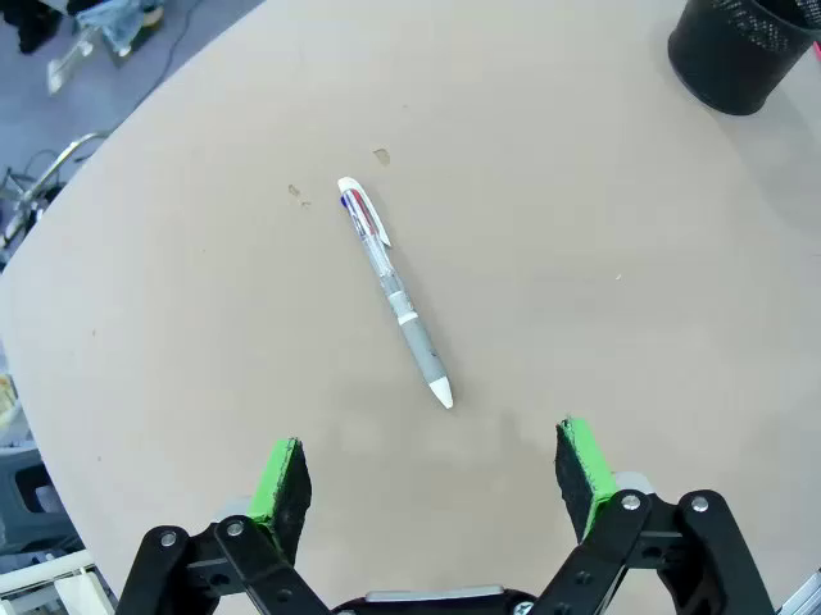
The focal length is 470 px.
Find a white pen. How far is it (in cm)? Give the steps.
Position in the image: (395, 292)
Opposite edges: (345, 177), (451, 407)
Size in pixels = sqrt((451 - 345)^2 + (407 - 177)^2) = 253 px
True size ≈ 14.2 cm
Distance from the camera = focal length * true size / size in pixels = 470 * 14.2 / 253 = 26.4 cm
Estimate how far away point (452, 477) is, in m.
0.24
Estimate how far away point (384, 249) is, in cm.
25.5
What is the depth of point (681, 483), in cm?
21.8
